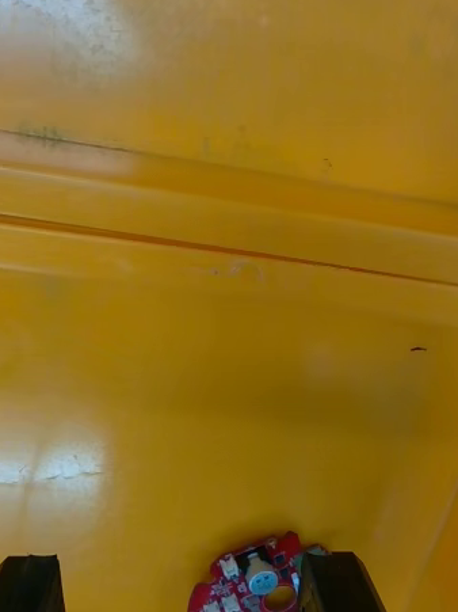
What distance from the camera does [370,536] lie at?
1.002 feet

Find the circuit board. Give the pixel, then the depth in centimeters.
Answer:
(251,611), 29.6 centimeters

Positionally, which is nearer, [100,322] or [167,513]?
[100,322]

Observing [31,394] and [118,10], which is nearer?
[118,10]

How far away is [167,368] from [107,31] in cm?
14.6

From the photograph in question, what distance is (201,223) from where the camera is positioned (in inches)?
6.58

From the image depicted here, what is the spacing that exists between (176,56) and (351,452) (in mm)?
208

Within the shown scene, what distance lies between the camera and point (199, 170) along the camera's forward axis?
0.221m

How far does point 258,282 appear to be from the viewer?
176 millimetres

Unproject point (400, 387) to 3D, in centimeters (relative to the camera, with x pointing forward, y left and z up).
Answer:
(27.3, -8.5, -4.1)

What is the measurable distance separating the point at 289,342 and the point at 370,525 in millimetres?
126

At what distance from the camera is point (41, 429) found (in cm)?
25.9

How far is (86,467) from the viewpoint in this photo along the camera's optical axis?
27.0 centimetres

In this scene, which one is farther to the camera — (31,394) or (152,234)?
(31,394)

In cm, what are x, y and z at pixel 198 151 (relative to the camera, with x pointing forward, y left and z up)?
(22.1, 1.3, 6.4)

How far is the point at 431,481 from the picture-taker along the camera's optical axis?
11.63 inches

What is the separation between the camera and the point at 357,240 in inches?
6.89

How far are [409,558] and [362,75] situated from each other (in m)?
0.263
